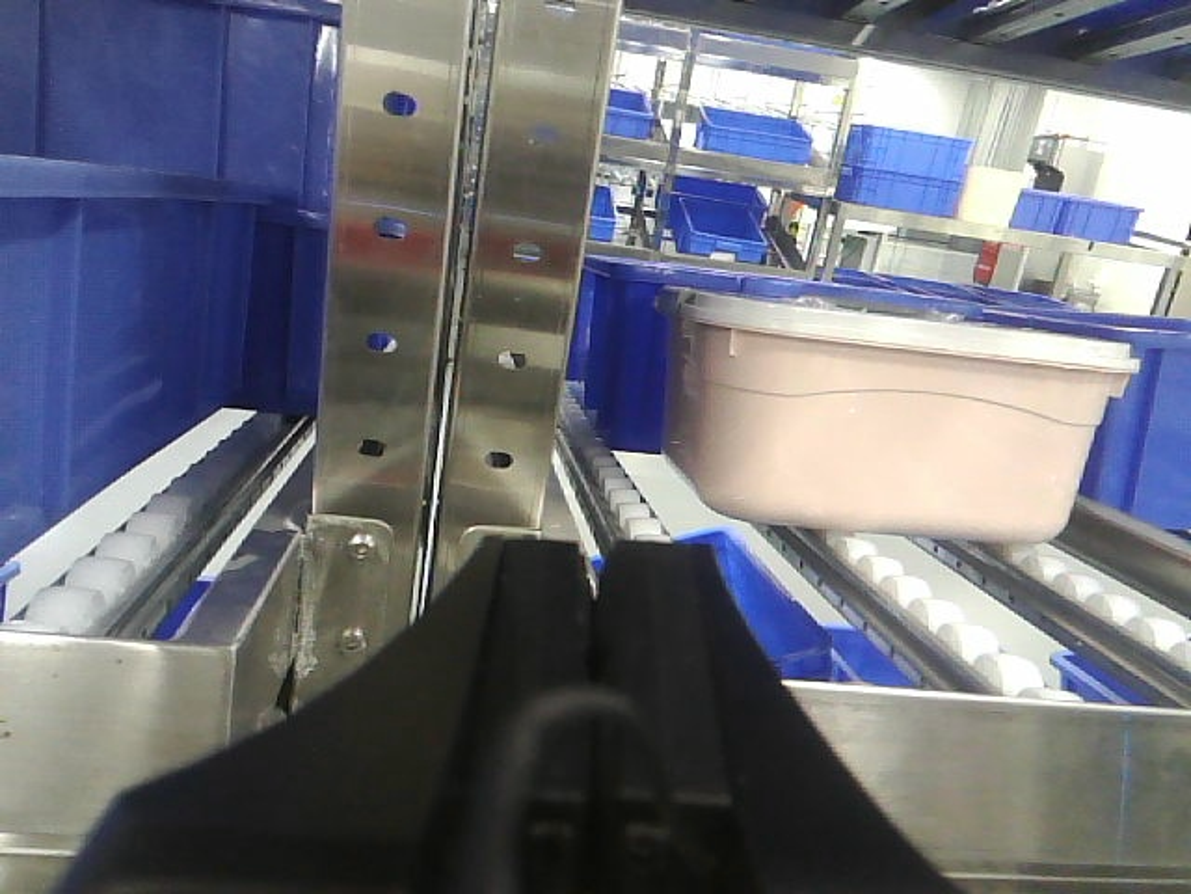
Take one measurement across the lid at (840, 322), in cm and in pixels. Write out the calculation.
Physical span ≈ 30.5 cm
Edges: (677, 304), (1130, 354)
Apparent span = sqrt((1130 - 677)^2 + (354 - 304)^2) = 456 px
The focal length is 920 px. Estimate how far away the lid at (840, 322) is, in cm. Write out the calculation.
Depth = focal length * physical span / apparent span = 920 * 30.5 / 456 = 61.5 cm
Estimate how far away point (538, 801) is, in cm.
7.0
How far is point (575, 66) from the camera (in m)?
0.36
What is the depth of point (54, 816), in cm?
29.5
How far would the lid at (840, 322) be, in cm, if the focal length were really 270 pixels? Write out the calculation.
Depth = focal length * physical span / apparent span = 270 * 30.5 / 456 = 18.1 cm
